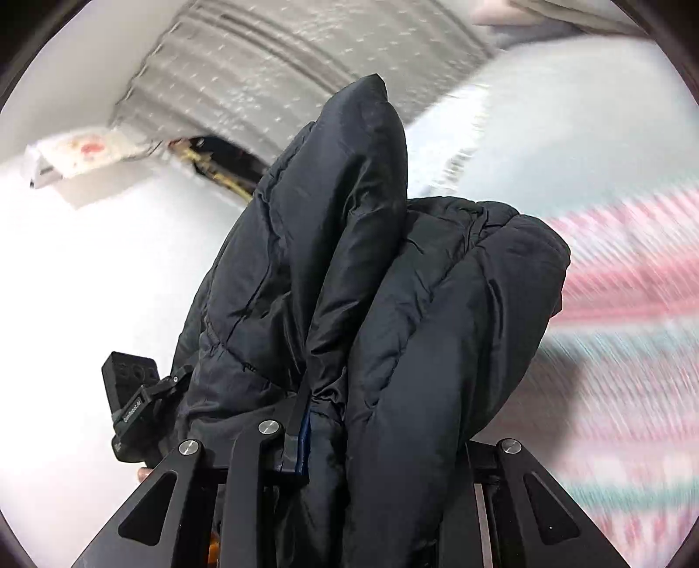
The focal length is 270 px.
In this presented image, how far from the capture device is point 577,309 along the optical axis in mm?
172

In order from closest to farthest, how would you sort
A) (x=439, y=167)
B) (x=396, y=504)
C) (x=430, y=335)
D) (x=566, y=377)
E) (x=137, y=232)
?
(x=396, y=504) < (x=430, y=335) < (x=566, y=377) < (x=439, y=167) < (x=137, y=232)

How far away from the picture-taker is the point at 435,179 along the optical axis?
21.28 inches

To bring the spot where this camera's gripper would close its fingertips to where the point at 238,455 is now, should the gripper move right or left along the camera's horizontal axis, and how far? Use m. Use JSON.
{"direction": "left", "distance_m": 0.034}

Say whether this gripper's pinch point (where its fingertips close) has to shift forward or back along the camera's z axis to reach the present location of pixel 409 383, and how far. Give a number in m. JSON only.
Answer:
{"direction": "back", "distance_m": 0.054}

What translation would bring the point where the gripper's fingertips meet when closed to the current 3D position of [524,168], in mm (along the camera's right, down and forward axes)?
(292, -265, 205)

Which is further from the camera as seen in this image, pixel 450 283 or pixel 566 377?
pixel 566 377

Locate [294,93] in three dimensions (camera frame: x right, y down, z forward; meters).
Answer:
(-0.382, -1.482, 1.409)

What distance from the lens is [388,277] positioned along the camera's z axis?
0.333 ft

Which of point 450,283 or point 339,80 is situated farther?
point 339,80

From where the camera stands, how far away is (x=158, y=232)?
1.283 metres

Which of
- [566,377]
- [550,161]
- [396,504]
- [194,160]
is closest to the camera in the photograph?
[396,504]

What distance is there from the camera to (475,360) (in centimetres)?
7.6

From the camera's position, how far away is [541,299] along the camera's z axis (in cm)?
8.5

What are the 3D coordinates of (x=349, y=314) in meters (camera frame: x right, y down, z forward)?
(0.000, 0.003, 0.102)

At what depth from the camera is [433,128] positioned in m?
0.753

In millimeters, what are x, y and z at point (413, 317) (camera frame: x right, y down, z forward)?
(21, 4, 88)

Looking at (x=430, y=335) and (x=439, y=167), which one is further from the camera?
(x=439, y=167)

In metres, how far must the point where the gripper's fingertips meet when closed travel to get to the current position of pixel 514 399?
0.151

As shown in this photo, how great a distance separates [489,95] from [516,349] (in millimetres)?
945

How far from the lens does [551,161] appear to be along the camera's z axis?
0.290 m

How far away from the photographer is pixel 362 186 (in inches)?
4.17

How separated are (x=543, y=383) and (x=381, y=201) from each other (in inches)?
7.38

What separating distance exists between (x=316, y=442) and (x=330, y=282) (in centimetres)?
6.0

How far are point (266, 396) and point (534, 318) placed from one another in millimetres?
117

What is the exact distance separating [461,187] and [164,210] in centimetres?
174.1

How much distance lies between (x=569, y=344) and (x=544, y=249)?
13.6 cm
